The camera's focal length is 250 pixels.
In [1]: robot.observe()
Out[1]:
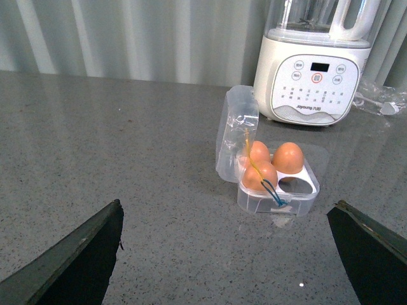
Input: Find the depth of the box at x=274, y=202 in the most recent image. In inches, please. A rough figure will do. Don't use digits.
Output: twelve inches
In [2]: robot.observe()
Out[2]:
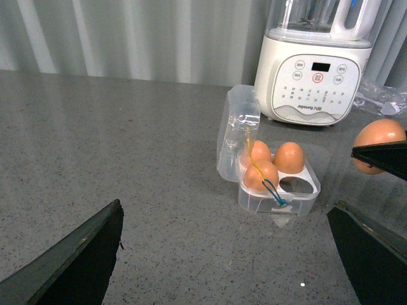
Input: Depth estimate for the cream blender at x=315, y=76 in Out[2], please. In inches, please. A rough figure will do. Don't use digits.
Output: eighteen inches
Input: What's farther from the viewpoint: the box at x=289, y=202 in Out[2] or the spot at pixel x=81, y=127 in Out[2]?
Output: the spot at pixel x=81, y=127 in Out[2]
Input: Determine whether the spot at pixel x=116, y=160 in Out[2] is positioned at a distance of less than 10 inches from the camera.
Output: no
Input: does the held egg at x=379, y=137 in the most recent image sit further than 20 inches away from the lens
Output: no
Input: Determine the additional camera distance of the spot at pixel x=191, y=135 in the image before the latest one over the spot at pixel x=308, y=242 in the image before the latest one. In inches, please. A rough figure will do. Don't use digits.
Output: eight inches
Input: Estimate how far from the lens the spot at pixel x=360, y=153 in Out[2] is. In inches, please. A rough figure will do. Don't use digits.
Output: ten inches
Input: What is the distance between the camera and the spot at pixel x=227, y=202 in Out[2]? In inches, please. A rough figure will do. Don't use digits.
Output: thirteen inches
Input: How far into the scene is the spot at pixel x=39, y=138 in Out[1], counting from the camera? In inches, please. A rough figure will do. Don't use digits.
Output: seventeen inches
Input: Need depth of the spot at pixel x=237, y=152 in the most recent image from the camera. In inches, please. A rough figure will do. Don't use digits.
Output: twelve inches
